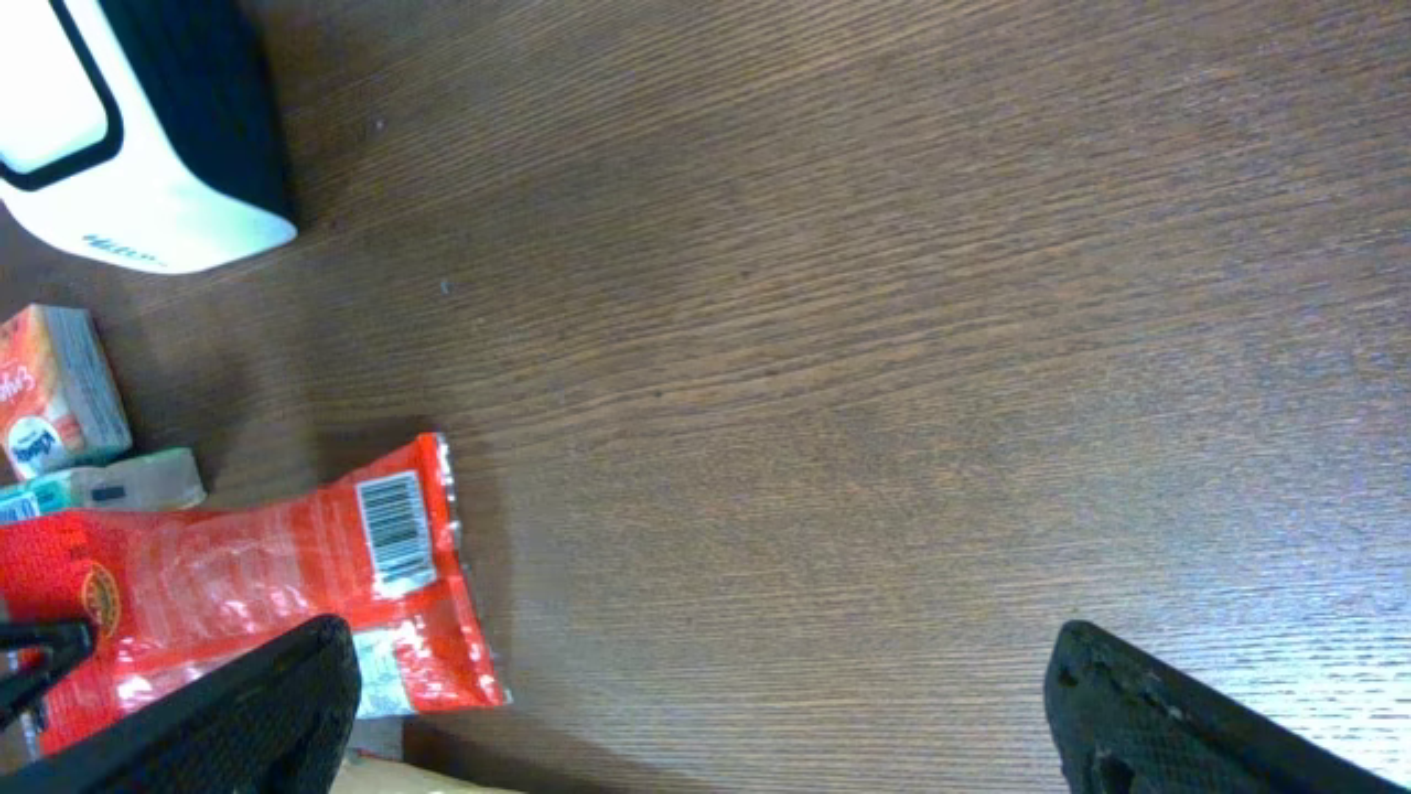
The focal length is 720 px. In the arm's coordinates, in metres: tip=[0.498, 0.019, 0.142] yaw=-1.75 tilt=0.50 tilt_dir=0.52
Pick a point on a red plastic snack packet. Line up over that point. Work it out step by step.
Red plastic snack packet: at (192, 583)
Going straight down, the gripper lands at: (849, 480)
Error right in the image ≈ -0.246 m
Error up in the image ≈ -0.050 m
Image right, in the arm's axes = (cos(yaw), sin(yaw)) = (cos(-1.75), sin(-1.75)) = (-0.178, -0.984)
Image up, in the arm's axes = (-sin(yaw), cos(yaw)) = (0.984, -0.178)
Move = error right * image right + error up * image up = -0.246 * (-0.178, -0.984) + (-0.050) * (0.984, -0.178) = (-0.005, 0.251) m
Goal = tip + move = (0.498, 0.019) + (-0.005, 0.251) = (0.493, 0.270) m
Distance to move = sqrt((-0.005)^2 + 0.251^2) = 0.251 m
Lined up to begin with (within 0.02 m)? 0.251 >= 0.02, so no
